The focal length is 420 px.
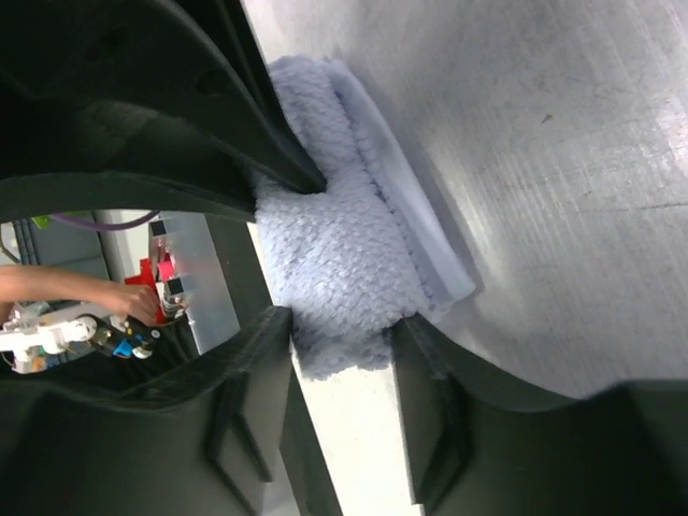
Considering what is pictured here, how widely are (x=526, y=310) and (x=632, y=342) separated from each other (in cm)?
3.0

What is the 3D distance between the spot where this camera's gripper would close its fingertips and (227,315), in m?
0.385

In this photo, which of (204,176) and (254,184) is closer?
(204,176)

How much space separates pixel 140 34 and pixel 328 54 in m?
0.131

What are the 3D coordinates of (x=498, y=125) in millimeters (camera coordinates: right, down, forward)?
(45, -37, 120)

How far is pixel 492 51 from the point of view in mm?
116

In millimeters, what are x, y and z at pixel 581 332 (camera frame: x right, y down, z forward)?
(64, 20, 112)

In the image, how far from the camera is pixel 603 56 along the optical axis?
3.62 inches

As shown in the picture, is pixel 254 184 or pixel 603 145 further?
pixel 254 184

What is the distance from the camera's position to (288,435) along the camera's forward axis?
39.6 centimetres

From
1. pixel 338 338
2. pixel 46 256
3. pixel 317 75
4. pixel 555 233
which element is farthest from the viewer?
pixel 46 256

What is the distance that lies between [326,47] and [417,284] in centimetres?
11.6

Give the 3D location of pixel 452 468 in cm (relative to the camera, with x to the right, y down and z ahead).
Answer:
(2.0, 3.9, 7.7)

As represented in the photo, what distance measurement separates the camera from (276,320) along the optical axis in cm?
12.8

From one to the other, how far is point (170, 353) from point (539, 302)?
3.730ft

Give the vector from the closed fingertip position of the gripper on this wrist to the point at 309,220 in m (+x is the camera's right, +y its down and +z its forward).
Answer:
(-0.008, -0.031, -0.005)

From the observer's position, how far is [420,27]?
136mm

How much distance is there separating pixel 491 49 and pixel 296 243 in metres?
0.082

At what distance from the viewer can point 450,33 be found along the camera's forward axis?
12.6 centimetres

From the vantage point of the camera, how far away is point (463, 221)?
0.460 feet

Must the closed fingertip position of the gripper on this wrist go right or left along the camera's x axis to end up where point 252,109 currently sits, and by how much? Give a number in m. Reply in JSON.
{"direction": "left", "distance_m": 0.020}

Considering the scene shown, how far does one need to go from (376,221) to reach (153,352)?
1.095 metres

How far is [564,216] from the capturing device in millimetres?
109

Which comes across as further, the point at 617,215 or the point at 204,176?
the point at 204,176

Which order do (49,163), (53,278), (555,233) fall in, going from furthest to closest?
(53,278) → (555,233) → (49,163)

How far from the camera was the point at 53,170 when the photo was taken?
87 millimetres

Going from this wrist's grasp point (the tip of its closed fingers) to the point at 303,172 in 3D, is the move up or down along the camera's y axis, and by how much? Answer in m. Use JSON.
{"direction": "up", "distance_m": 0.047}
